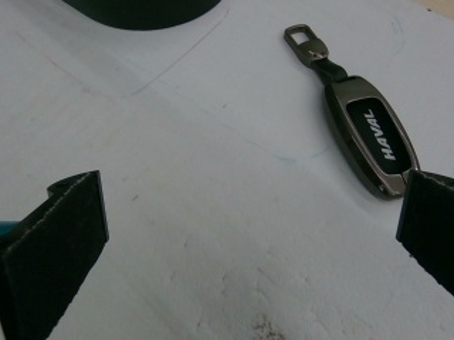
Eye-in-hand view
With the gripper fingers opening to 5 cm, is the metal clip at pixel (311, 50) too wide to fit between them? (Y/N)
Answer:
N
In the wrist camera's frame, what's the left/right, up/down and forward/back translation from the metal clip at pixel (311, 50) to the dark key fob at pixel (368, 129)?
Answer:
right 2.3 cm, down 6.4 cm and back 3.9 cm
